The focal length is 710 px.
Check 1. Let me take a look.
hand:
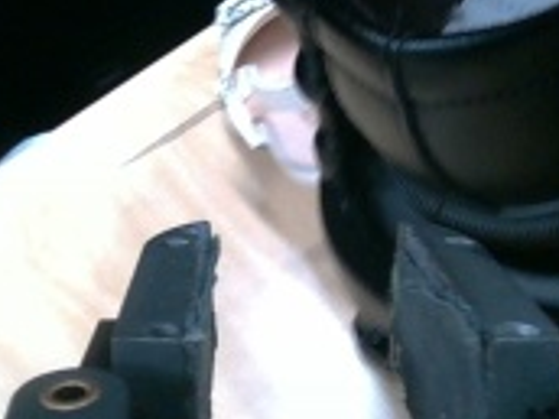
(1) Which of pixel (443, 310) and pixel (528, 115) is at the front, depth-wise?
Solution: pixel (443, 310)
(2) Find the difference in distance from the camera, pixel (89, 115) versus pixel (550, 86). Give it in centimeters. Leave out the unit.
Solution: 33.4
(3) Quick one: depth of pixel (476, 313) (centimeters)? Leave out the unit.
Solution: 7.8
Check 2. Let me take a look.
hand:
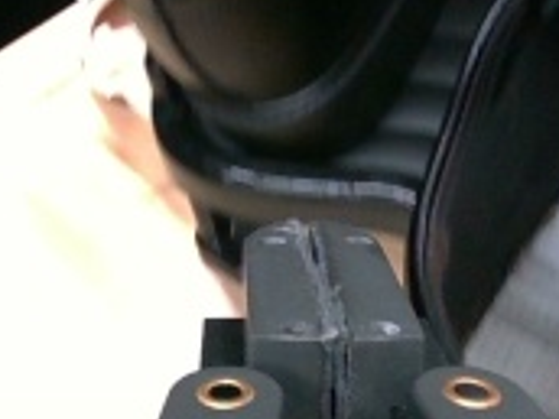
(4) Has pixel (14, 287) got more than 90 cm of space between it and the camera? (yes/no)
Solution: no
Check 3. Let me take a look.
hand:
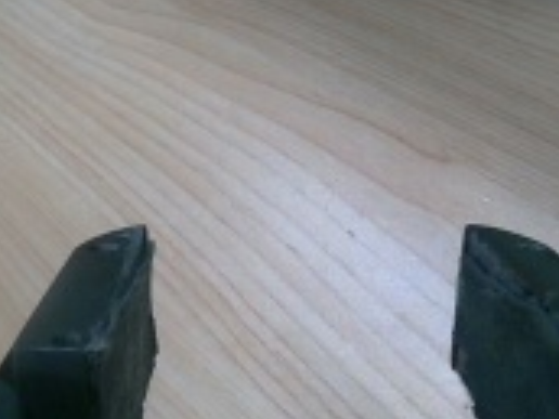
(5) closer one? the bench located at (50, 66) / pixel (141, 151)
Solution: pixel (141, 151)
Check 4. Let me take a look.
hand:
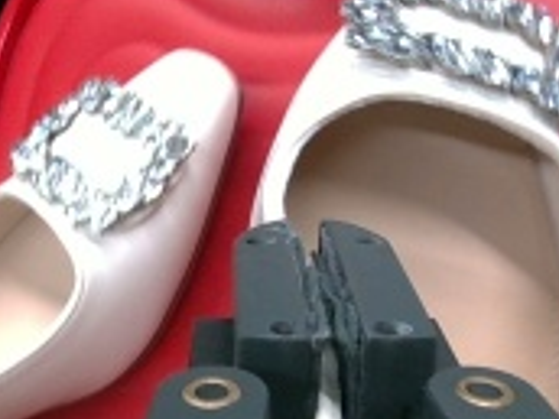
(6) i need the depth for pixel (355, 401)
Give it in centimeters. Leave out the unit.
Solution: 8.2
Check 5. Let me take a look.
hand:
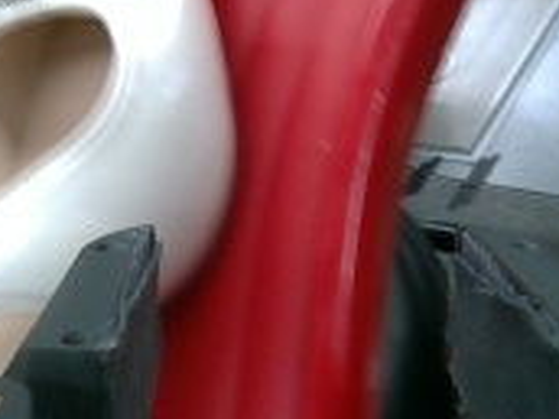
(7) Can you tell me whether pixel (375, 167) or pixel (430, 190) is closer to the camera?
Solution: pixel (375, 167)
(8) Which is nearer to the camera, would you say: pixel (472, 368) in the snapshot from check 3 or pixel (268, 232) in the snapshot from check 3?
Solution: pixel (472, 368) in the snapshot from check 3
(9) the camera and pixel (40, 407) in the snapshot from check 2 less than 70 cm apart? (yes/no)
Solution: yes
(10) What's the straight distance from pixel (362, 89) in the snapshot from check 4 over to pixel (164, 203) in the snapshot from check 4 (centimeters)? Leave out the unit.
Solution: 6.8
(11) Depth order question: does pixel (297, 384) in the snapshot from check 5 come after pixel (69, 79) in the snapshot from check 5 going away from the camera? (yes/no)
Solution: no
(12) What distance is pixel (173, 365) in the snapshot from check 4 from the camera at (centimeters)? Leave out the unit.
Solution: 21.3
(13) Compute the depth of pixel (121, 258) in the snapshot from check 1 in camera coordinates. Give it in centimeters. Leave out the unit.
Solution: 37.6
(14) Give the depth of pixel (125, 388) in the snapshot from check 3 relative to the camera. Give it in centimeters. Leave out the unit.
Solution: 8.0
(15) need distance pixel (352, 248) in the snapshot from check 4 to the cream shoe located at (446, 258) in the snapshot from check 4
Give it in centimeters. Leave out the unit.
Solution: 8.2
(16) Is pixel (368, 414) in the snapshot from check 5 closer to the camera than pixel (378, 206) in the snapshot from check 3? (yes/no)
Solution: yes
